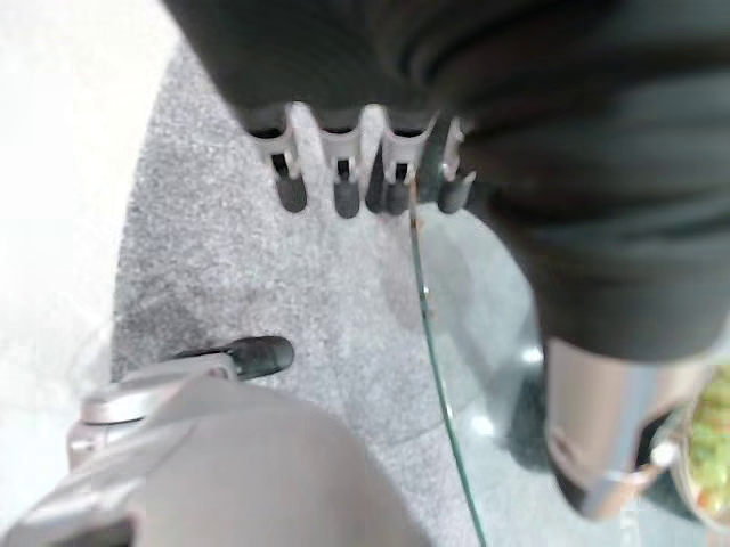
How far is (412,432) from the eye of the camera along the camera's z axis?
72.3 centimetres

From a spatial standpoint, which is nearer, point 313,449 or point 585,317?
point 585,317

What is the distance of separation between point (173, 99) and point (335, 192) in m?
0.614

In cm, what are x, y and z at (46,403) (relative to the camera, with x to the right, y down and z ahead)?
(-48.2, 16.3, 51.8)

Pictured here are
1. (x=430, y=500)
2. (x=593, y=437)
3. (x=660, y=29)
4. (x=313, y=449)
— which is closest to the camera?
(x=660, y=29)

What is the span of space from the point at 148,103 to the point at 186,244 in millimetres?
241

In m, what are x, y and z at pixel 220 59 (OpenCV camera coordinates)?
(-0.030, -0.045, 0.069)

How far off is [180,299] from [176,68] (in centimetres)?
39.5

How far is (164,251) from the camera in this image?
23.12 inches

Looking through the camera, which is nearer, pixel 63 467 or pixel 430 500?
pixel 63 467

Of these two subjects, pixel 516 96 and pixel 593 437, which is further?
pixel 593 437

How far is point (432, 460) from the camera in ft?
2.414

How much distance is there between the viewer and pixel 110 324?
0.553 metres

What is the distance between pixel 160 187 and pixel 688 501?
2.689 ft

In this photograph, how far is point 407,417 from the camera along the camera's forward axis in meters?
0.718

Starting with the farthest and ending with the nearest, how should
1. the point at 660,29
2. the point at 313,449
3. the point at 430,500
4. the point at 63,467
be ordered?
the point at 430,500 → the point at 63,467 → the point at 313,449 → the point at 660,29

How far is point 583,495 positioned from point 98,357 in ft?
2.144

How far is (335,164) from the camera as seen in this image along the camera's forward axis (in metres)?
0.145

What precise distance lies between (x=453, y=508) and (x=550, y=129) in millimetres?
859

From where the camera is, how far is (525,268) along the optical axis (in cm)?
6.5

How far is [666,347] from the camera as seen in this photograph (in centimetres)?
6.8

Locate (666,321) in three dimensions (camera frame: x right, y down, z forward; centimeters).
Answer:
(5.1, 0.5, 6.3)

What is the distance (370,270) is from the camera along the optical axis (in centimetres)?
71.0
